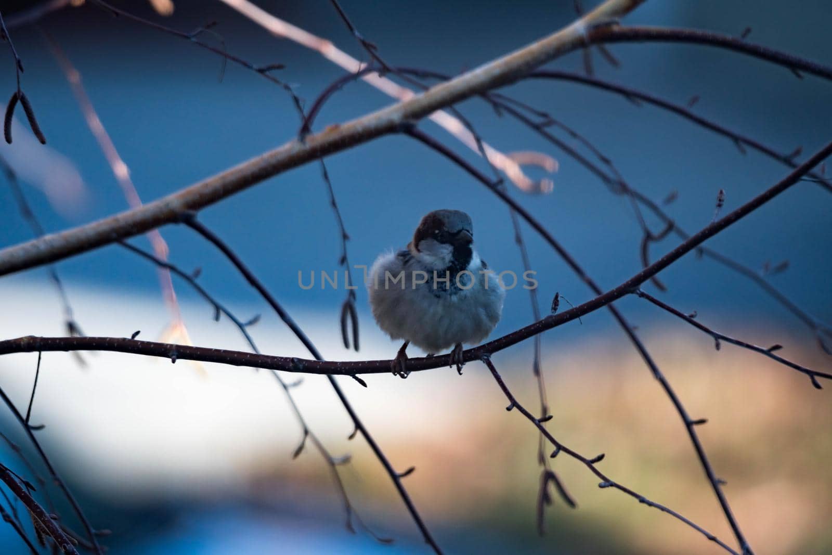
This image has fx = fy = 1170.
Input: Looking at the thin twig at column 277, row 376, how wide is it in inches? Format: JSON
Output: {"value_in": 0.1}
